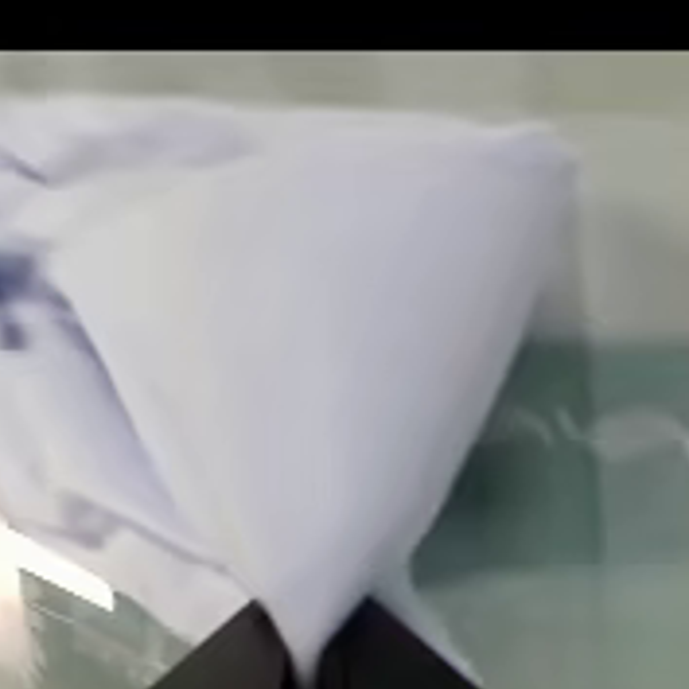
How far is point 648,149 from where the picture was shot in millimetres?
179

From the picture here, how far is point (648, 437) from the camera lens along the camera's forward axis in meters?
0.19

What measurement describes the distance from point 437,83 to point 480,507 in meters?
0.10

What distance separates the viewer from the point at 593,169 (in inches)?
7.42

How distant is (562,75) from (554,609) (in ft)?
0.39

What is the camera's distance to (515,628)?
0.22 metres

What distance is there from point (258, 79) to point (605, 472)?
0.451ft

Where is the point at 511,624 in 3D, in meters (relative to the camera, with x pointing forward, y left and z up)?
(0.222, -0.042, -0.071)

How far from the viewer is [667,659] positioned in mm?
191

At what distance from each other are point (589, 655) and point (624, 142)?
0.11 meters

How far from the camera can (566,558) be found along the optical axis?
0.680 feet

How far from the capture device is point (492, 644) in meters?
0.23

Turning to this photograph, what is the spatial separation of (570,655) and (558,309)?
83mm

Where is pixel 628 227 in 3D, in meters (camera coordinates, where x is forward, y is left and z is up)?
(0.185, -0.057, 0.023)

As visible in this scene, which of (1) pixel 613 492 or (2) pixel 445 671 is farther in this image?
(1) pixel 613 492

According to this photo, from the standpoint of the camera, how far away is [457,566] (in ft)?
0.76

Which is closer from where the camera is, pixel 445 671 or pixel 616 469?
pixel 445 671

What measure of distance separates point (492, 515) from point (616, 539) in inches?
1.32

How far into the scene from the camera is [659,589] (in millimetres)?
190

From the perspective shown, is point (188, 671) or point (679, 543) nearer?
point (188, 671)

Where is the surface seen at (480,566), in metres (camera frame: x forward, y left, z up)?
(0.226, -0.035, -0.057)
